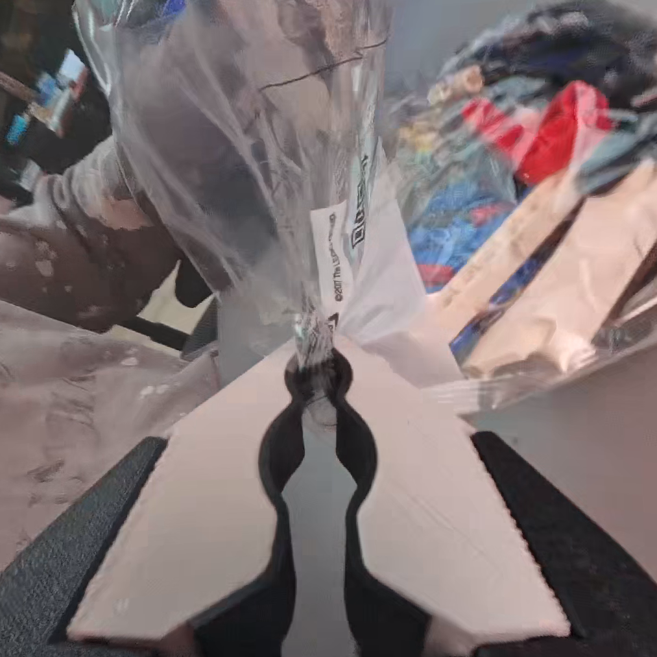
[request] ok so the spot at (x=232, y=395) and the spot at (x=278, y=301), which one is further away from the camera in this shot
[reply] the spot at (x=278, y=301)
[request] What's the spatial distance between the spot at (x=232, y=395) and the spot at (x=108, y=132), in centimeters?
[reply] roughly 502.5 centimetres
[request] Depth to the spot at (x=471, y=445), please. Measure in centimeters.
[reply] roughly 9.2 centimetres
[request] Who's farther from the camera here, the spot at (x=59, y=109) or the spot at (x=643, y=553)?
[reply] the spot at (x=59, y=109)
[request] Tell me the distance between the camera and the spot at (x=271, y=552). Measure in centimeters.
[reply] roughly 7.0 centimetres
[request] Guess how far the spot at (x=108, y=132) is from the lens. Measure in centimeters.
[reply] roughly 451.7 centimetres
